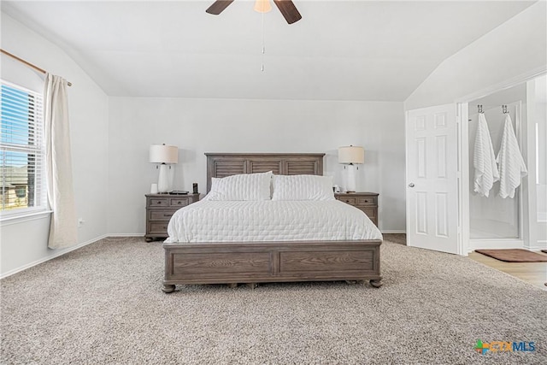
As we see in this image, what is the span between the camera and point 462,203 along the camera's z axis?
10.9 feet

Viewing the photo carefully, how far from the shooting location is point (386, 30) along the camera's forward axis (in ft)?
9.84

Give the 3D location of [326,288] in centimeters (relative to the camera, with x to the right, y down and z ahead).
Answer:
(48, 97, 226)

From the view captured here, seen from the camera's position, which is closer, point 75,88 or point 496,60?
point 496,60

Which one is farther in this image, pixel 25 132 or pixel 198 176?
pixel 198 176

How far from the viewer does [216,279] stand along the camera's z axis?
221 cm

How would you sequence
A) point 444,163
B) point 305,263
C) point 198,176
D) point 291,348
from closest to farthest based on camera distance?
point 291,348 < point 305,263 < point 444,163 < point 198,176

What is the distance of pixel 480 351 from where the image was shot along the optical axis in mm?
1428

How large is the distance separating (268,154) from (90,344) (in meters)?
3.40

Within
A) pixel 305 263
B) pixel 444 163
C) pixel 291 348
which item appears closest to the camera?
pixel 291 348

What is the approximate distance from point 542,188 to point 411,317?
393cm

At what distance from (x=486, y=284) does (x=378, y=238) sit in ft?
3.81

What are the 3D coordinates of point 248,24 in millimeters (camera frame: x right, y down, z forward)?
(-296, -1859, 2898)

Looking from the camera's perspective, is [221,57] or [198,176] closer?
[221,57]

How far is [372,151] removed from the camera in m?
4.69

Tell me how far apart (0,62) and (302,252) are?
3594 mm

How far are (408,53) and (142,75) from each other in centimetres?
396

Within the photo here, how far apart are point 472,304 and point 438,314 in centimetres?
40

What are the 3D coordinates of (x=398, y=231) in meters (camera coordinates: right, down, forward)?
(2.36, 0.92, 4.66)

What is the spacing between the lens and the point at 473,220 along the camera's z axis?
444 centimetres

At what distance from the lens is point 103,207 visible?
14.0 ft

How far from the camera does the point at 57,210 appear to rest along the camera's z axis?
306 cm

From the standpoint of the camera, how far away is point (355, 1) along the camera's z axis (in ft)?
8.57
